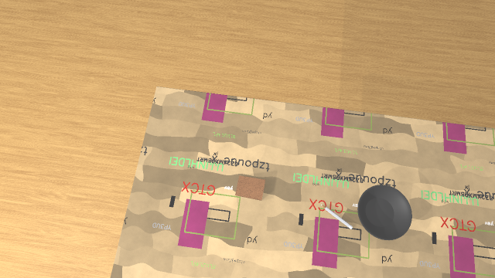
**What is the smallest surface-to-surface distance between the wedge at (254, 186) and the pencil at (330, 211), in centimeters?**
17

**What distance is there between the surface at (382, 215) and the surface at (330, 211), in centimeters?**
15

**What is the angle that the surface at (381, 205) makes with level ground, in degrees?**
0

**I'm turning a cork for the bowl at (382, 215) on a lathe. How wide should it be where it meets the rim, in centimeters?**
14

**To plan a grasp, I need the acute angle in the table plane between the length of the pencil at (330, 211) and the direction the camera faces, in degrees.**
52

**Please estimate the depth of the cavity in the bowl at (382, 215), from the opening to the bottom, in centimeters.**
3

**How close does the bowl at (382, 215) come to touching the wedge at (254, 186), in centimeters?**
26

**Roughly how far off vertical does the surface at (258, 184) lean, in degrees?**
75

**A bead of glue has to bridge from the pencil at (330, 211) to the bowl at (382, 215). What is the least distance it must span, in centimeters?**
3

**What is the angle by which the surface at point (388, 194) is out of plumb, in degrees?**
51

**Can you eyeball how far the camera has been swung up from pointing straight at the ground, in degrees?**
16

